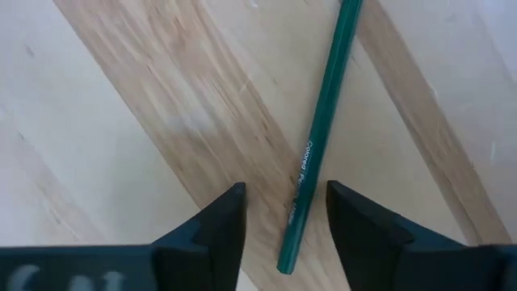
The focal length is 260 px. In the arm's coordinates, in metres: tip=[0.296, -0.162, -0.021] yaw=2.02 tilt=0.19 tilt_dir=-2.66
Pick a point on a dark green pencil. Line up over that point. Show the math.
Dark green pencil: pixel (317, 145)
Where the gripper would land: (285, 193)
Error right in the picture ≈ 0.010 m
Error up in the picture ≈ 0.022 m
Picture right, in the arm's axes = (cos(yaw), sin(yaw)) = (cos(2.02), sin(2.02)) = (-0.434, 0.901)
Picture up, in the arm's axes = (-sin(yaw), cos(yaw)) = (-0.901, -0.434)
Move = error right × picture right + error up × picture up = 0.010 × (-0.434, 0.901) + 0.022 × (-0.901, -0.434) = (-0.024, -0.001) m
New position = tip + move = (0.296, -0.162) + (-0.024, -0.001) = (0.272, -0.163) m
Length of the move = √((-0.024)² + (-0.001)²) = 0.024 m
Lined up before the move (within 0.02 m)? 0.024 ≥ 0.02, so no
